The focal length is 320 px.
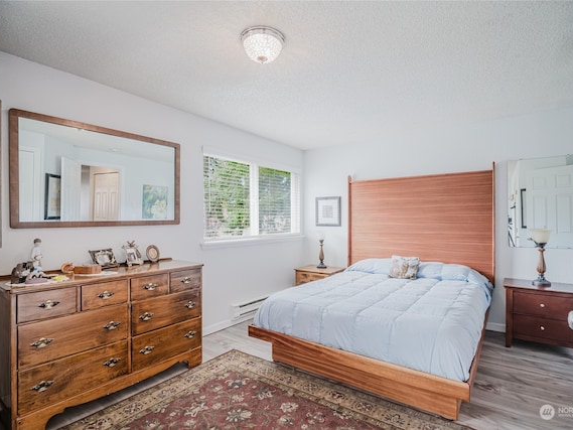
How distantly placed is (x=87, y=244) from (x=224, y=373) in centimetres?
157

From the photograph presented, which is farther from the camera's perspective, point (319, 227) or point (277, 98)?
point (319, 227)

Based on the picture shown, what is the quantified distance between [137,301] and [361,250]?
3119 millimetres

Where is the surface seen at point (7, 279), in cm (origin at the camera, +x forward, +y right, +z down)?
(221, -187, 43)

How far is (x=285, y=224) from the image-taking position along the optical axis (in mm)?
5083

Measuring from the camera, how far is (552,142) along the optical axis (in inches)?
135

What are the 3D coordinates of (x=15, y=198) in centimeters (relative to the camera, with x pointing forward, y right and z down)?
(230, -189, -11)

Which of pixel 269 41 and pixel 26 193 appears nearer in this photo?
pixel 269 41

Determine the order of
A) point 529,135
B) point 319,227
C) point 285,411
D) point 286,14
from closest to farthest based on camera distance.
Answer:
point 286,14 → point 285,411 → point 529,135 → point 319,227

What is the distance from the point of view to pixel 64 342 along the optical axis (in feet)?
6.90

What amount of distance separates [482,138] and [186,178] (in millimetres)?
3460

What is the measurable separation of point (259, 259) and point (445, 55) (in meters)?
3.14

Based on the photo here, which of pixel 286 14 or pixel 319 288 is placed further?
pixel 319 288

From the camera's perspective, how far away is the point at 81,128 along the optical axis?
2659 millimetres

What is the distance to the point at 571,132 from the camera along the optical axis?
333 cm

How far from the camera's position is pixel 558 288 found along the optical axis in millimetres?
3084

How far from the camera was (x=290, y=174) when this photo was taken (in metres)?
5.19

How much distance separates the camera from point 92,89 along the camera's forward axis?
2.75 meters

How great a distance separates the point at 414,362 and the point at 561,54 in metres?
2.35

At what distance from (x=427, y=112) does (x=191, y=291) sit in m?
3.02

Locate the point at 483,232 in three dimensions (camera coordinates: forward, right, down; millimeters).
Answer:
(3760, 2317, 201)

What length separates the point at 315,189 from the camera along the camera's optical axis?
525 centimetres

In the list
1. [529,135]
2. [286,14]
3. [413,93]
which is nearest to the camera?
[286,14]
